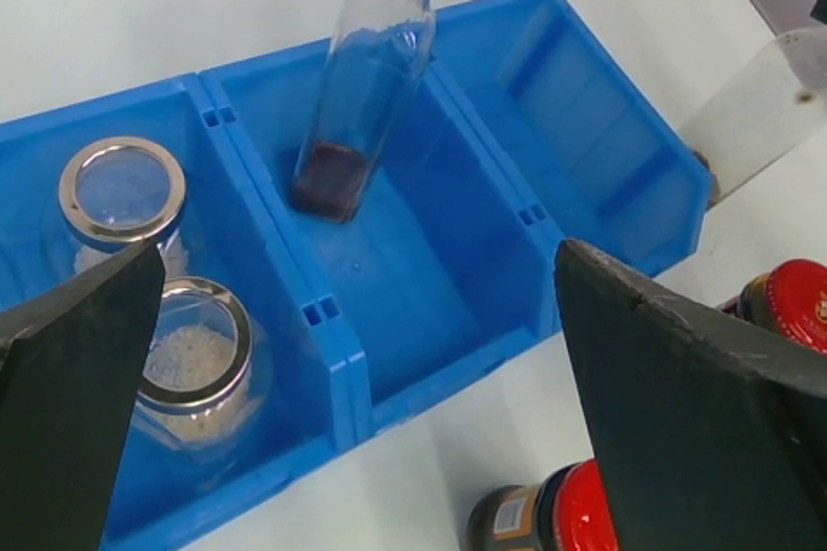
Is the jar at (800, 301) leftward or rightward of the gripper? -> right
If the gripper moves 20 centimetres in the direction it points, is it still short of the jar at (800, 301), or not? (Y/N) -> N
